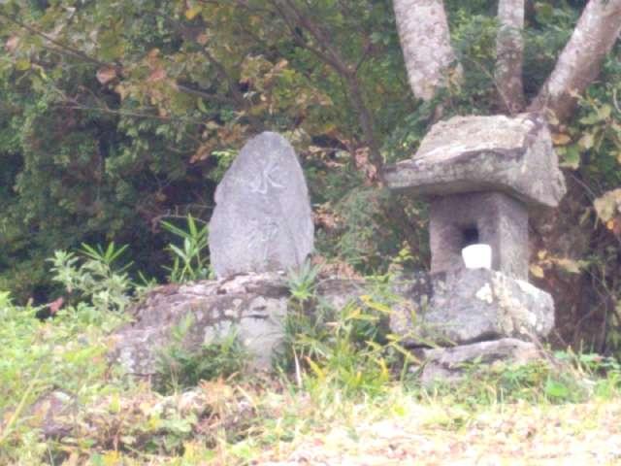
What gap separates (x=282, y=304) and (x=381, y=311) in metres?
0.52

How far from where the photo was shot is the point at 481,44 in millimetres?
14589

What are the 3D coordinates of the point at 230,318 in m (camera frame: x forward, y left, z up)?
(10.98, 0.39, -0.41)

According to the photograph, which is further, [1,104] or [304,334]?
[1,104]

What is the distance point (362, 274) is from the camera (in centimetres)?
1422

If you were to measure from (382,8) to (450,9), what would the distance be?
3.33 ft

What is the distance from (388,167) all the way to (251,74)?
433cm

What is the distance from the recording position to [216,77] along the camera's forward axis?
55.5 ft

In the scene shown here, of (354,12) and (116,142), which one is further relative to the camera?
(116,142)

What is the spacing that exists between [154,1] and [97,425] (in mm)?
8337

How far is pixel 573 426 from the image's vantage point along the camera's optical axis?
8610 millimetres

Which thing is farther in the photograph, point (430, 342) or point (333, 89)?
point (333, 89)

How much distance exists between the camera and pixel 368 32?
16137mm

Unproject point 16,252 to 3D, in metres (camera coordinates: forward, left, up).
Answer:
(23.48, 3.04, -0.21)

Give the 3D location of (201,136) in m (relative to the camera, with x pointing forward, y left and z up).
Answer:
(19.07, 0.91, 0.81)

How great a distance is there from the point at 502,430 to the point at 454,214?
3.27m

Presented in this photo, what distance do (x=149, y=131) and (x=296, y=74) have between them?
4.97 metres

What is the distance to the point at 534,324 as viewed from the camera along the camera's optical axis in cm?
1108

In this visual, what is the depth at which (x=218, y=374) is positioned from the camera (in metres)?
10.4

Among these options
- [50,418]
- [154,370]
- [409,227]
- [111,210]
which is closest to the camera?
[50,418]

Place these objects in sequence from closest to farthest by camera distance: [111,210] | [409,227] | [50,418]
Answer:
[50,418] → [409,227] → [111,210]

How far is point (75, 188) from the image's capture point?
2249cm

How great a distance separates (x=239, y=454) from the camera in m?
8.31
